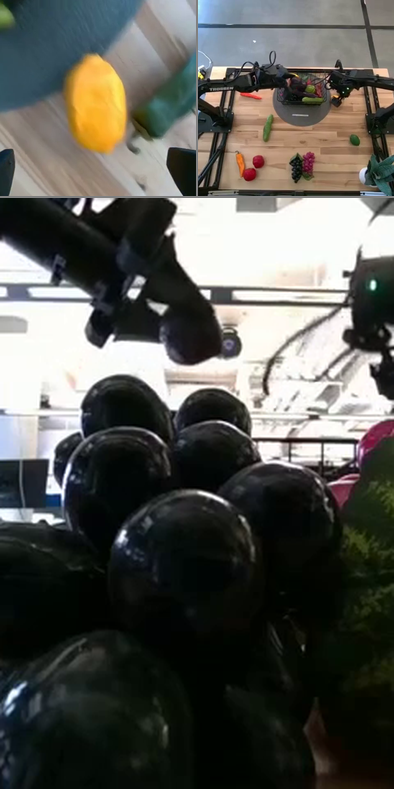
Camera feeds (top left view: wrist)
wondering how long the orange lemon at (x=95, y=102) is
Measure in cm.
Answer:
7.7
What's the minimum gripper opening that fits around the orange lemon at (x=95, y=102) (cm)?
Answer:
4.5
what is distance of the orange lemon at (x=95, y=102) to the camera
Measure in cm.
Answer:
15.5
